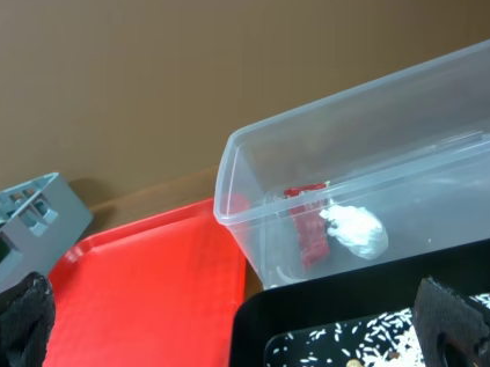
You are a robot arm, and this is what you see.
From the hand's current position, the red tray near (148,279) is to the left.
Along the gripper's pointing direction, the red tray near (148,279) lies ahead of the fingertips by 264 mm.
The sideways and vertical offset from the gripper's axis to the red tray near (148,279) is 100 mm left and 239 mm down.
